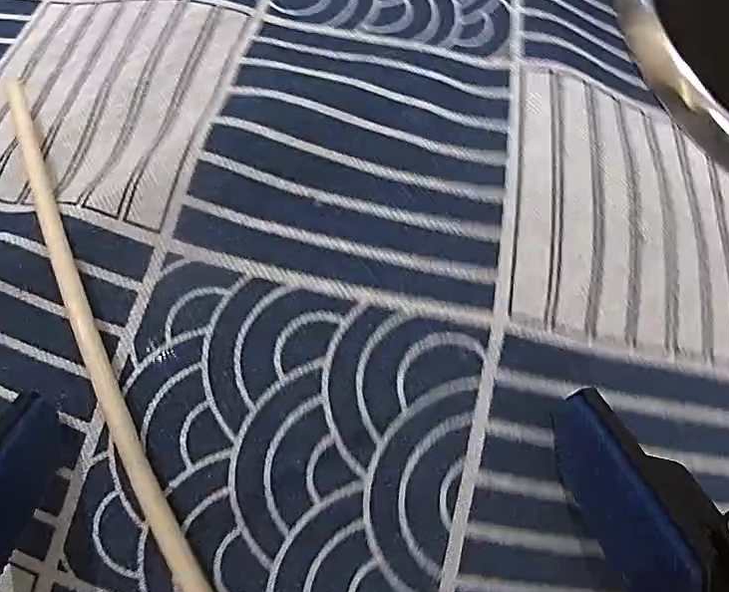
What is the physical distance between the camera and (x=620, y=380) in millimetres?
124

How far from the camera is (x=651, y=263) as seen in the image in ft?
0.444

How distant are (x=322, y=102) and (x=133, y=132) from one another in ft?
0.157

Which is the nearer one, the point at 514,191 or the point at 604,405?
the point at 604,405

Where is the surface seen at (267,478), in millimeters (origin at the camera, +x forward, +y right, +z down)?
(111, -17, 35)

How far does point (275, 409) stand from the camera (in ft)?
0.381

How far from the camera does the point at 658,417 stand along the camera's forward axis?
4.75 inches

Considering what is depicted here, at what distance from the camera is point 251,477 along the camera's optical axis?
11.1 centimetres

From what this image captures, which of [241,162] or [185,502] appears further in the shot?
[241,162]

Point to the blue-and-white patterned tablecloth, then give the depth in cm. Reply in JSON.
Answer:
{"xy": [383, 124], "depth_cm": 14.5}

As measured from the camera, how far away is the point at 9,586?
0.316 feet

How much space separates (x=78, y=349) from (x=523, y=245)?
99 mm

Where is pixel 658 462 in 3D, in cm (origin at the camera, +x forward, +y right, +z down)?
(8.7, 4.7, 2.7)

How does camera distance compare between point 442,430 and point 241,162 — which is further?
point 241,162

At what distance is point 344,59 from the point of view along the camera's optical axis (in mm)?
152

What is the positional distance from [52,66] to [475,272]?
125 millimetres

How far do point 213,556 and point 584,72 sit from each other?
0.153 metres

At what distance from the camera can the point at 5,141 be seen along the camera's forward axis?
0.443 ft
